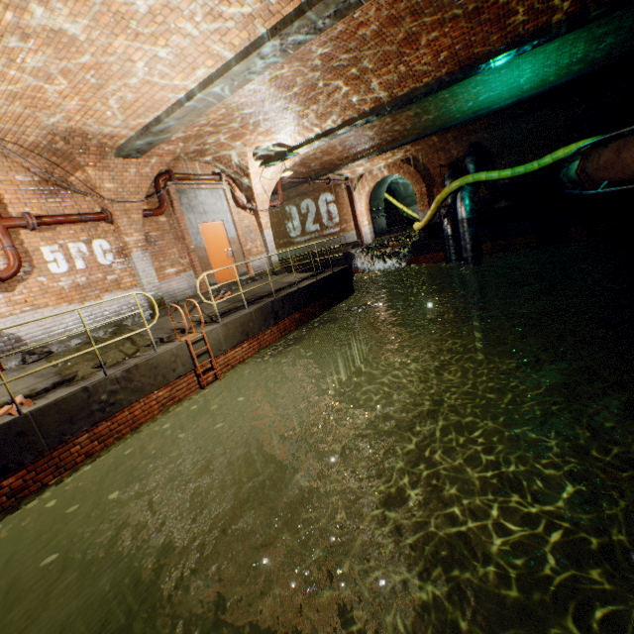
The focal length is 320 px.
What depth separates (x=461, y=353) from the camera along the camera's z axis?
14.8 metres

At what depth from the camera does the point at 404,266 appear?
57.3 ft

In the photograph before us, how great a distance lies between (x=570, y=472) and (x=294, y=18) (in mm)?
10468

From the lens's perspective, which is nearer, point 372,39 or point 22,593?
point 22,593

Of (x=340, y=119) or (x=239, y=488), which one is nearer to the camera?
(x=239, y=488)

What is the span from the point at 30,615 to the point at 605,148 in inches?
528

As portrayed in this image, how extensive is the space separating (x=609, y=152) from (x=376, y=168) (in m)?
13.2

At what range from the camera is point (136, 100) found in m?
5.68

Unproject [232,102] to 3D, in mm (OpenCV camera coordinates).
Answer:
(-1808, -4577, 6766)

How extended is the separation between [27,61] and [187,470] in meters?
7.48

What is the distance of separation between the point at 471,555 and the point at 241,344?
22.4ft

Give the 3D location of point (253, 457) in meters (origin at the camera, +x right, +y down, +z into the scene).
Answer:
(-1.72, 3.77, 8.53)

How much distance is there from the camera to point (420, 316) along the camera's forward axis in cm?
1794

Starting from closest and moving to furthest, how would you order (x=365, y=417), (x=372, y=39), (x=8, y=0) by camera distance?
(x=8, y=0) → (x=372, y=39) → (x=365, y=417)

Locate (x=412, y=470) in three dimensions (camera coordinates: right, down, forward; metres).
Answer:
(2.69, 4.30, 8.91)

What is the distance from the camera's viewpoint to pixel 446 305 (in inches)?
669

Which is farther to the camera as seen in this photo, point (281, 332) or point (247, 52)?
point (281, 332)

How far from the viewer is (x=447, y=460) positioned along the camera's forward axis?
8992mm

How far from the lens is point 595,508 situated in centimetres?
654

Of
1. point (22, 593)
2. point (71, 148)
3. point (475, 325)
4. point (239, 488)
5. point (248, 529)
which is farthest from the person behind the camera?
point (475, 325)

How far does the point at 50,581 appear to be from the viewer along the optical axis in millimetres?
4918

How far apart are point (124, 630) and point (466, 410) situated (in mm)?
10074

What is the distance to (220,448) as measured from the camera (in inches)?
303
